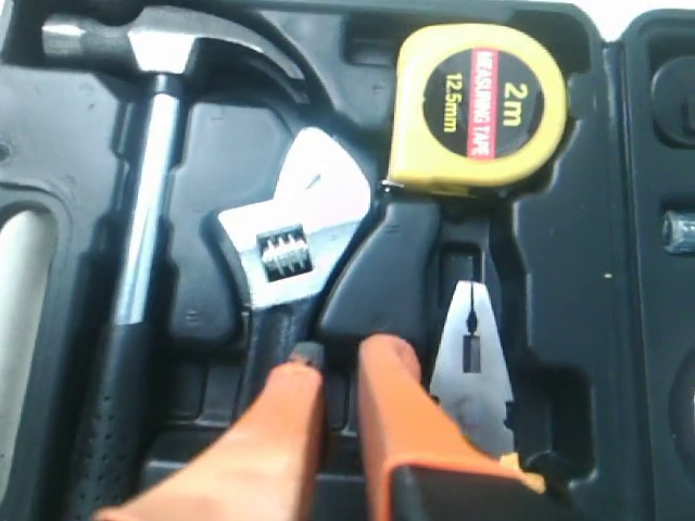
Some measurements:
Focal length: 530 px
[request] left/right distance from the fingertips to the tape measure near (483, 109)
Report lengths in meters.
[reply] right: 0.045 meters
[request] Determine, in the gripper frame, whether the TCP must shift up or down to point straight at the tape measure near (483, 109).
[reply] up
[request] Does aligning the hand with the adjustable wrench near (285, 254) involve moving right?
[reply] no
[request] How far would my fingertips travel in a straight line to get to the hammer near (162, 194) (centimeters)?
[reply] 8.8 centimeters
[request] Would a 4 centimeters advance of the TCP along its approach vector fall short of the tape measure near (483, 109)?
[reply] yes
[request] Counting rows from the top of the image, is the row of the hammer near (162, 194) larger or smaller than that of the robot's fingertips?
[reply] smaller
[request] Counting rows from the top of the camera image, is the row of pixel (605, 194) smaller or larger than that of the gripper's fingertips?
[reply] smaller
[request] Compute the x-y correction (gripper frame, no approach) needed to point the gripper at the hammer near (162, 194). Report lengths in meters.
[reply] left: 0.057 meters, up: 0.026 meters
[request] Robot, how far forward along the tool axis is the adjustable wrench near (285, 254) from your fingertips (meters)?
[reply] 0.052 meters
